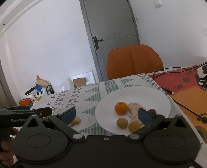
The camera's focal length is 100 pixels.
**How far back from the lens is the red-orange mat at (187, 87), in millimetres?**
293

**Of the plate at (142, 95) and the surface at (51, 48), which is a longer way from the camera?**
surface at (51, 48)

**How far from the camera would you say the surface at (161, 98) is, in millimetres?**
244

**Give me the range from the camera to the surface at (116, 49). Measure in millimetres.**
762

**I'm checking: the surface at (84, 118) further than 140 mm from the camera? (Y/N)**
Y.

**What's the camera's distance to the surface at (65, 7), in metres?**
1.228

